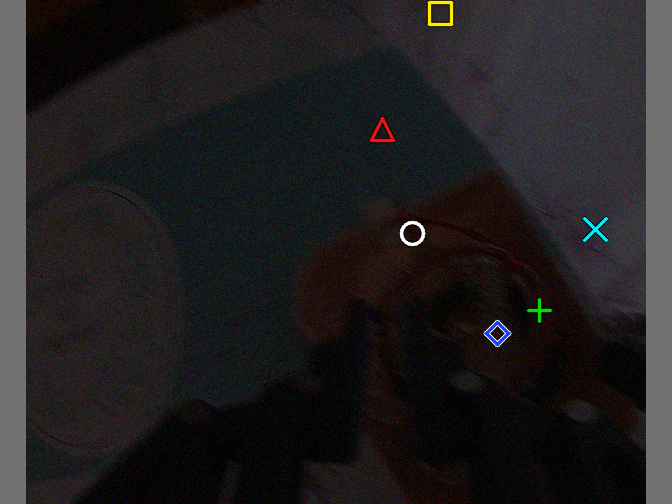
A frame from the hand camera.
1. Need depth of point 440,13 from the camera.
About 37.9 centimetres
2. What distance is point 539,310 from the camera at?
About 14.1 centimetres
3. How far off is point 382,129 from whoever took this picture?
About 26.7 centimetres
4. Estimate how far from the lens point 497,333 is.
About 20.4 centimetres
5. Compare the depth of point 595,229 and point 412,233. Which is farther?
Point 595,229
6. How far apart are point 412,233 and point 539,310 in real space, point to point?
About 9.7 centimetres
